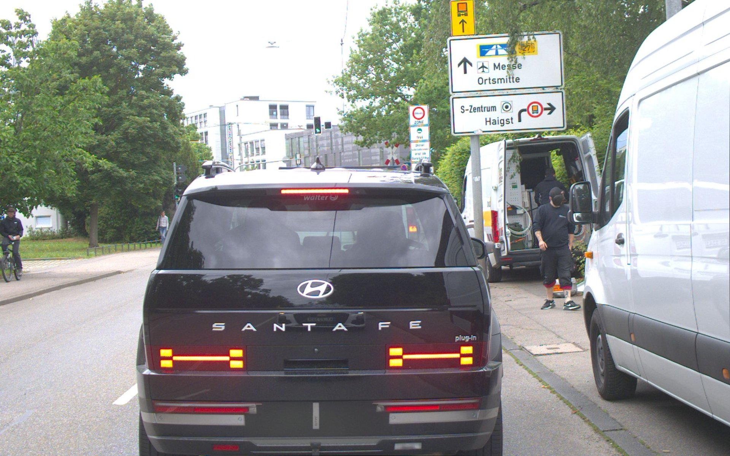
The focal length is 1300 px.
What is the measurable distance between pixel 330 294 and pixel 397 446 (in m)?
0.77

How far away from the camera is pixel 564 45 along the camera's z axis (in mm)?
22694

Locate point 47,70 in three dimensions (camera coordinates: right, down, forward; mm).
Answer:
(-8543, -4111, 35297)

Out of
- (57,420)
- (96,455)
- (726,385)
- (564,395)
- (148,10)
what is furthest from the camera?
(148,10)

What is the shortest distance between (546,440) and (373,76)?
54.6 metres

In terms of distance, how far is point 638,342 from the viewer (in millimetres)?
8354

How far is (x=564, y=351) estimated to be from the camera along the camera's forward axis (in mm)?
13244

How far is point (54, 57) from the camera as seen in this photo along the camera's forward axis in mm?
34892

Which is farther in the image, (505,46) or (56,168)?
(56,168)

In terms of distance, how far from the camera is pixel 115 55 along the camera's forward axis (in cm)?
6329

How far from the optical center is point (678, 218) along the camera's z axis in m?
7.32

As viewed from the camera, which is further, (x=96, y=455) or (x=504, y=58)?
(x=504, y=58)

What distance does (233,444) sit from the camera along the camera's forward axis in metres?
6.01

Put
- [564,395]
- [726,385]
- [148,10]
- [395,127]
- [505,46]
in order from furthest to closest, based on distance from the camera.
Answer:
[395,127] > [148,10] > [505,46] > [564,395] > [726,385]

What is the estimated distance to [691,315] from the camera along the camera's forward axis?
7100 millimetres

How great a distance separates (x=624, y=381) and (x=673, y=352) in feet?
6.42

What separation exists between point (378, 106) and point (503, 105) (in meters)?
38.6

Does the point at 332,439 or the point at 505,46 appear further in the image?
the point at 505,46

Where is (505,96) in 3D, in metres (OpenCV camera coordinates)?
(2.50, -2.22, 22.89)

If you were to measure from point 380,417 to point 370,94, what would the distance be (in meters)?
56.8

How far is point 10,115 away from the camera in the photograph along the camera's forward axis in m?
32.9

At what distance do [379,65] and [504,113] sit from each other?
41.2m

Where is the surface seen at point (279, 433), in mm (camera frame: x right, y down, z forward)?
(-384, 963, 6019)
